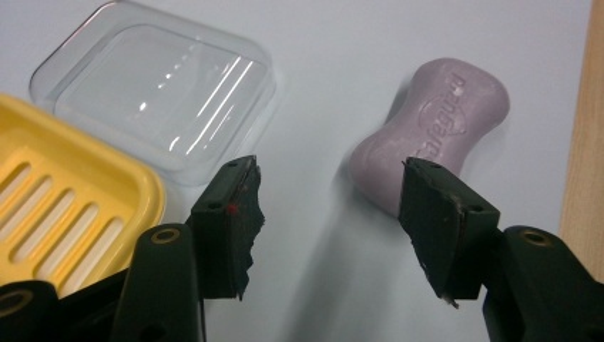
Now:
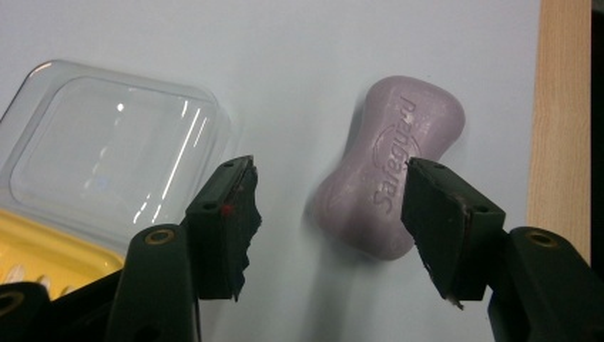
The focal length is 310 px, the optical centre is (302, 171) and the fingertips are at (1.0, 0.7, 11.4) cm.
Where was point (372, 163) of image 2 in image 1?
[417, 124]
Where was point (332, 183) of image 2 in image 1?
[375, 138]
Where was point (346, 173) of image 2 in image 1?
[391, 130]
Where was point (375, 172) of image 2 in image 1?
[420, 132]
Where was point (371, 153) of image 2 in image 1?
[417, 115]
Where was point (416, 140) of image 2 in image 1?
[463, 111]
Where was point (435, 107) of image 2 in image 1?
[484, 85]
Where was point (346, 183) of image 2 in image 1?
[390, 138]
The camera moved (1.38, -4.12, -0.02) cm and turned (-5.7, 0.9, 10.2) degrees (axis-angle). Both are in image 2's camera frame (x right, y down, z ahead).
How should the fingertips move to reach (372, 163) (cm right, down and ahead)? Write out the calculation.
Match in image 1: (417, 124)
Lens distortion: small
Corrected for the turn = (417, 124) rotated by (5.7, -0.9, -10.2) degrees = (401, 73)
Parallax in y = 73 - 163 = -90 px
Pixels from centre = 73 - 171 = -98 px
Depth = (focal length * move down - pixels from centre * move ahead) / parallax = (310 * (-4.12) - (-98) * (-0.02)) / (-90) = (-1277.2 - 1.96) / (-90) = -1279.16 / (-90) = 14.2 cm
Right of the camera = (x - centre x) * depth / focal length = (372 - 302) * 14.2 / 310 = 3.2 cm
Down from the camera = (y - centre y) * depth / focal length = (163 - 171) * 14.2 / 310 = -0.4 cm
Offset = (right, down, depth) - fingertips = (3.2, -0.4, 14.2) - (1.0, 0.7, 11.4) = (2.2, -1.1, 2.8) cm
Between the fingers? no
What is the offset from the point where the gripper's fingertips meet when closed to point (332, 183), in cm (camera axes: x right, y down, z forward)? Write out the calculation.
Match in image 1: (375, 138)
Lens distortion: small
Corrected for the turn = (375, 138) rotated by (5.7, -0.9, -10.2) degrees = (361, 94)
Parallax in y = 94 - 183 = -89 px
Pixels from centre = 94 - 171 = -77 px
Depth = (focal length * move down - pixels from centre * move ahead) / parallax = (310 * (-4.12) - (-77) * (-0.02)) / (-89) = (-1277.2 - 1.54) / (-89) = -1278.74 / (-89) = 14.4 cm
Right of the camera = (x - centre x) * depth / focal length = (332 - 302) * 14.4 / 310 = 1.4 cm
Down from the camera = (y - centre y) * depth / focal length = (183 - 171) * 14.4 / 310 = 0.6 cm
Offset = (right, down, depth) - fingertips = (1.4, 0.6, 14.4) - (1.0, 0.7, 11.4) = (0.4, -0.1, 3.0) cm
Between the fingers? no
